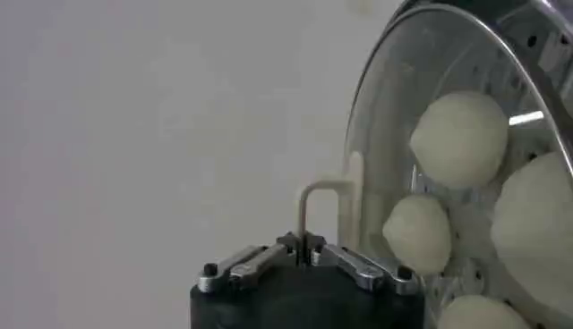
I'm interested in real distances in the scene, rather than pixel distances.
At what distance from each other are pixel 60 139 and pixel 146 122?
0.155 meters

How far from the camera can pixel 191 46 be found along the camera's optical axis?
1.767 feet

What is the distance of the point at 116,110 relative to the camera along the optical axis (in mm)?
531

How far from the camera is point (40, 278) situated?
519 mm

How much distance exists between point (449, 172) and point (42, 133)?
637 mm

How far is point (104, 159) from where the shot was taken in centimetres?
52.9

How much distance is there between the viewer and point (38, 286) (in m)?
0.518

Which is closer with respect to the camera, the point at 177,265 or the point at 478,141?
the point at 478,141

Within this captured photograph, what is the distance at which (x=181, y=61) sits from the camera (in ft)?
1.760

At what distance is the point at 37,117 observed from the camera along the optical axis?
523 mm

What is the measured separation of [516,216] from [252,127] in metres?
0.443

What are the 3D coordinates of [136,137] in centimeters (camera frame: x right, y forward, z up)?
(-26.7, 53.1, 5.0)

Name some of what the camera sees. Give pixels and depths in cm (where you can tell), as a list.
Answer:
- baozi (460, 139): 20.8 cm
- glass lid (376, 116)

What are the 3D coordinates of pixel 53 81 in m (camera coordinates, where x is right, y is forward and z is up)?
(-0.415, 0.525, 0.149)

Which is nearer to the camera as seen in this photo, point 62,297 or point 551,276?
point 551,276

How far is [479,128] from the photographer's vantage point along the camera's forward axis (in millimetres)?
203

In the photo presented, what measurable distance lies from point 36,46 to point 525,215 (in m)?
0.716
